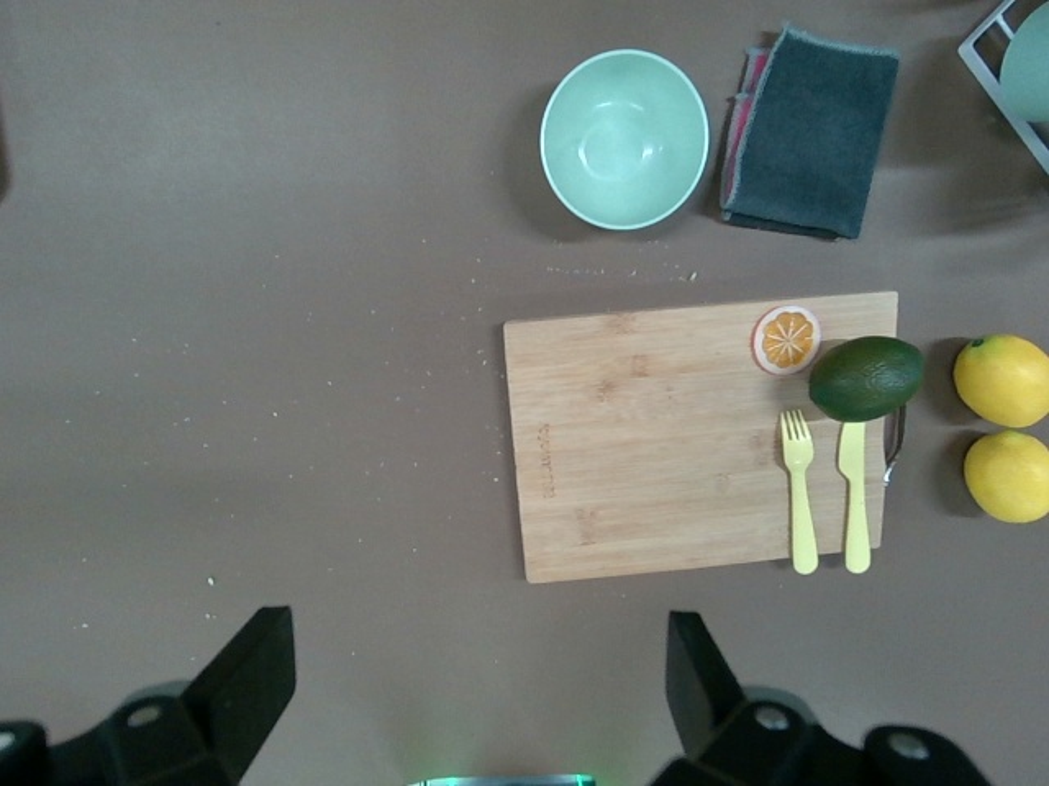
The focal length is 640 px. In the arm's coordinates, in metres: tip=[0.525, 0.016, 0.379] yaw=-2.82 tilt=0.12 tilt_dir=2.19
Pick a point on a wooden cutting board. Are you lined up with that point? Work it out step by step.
Wooden cutting board: at (656, 442)
Where the gripper would land: (495, 365)
Offset right in the picture ~ 0.136 m
Offset up in the picture ~ -0.069 m
Picture right, in the arm's axes = (cos(yaw), sin(yaw)) = (cos(-2.82), sin(-2.82)) = (-0.949, -0.316)
Picture up, in the arm's axes = (-sin(yaw), cos(yaw)) = (0.316, -0.949)
Move = offset right * picture right + offset up * picture up = 0.136 * (-0.949, -0.316) + (-0.069) * (0.316, -0.949) = (-0.151, 0.023) m
Goal = tip + move = (0.525, 0.016) + (-0.151, 0.023) = (0.374, 0.039) m
Distance to move = sqrt((-0.151)**2 + 0.023**2) = 0.153 m
Lined up (within 0.02 m)? 0.153 >= 0.02, so no
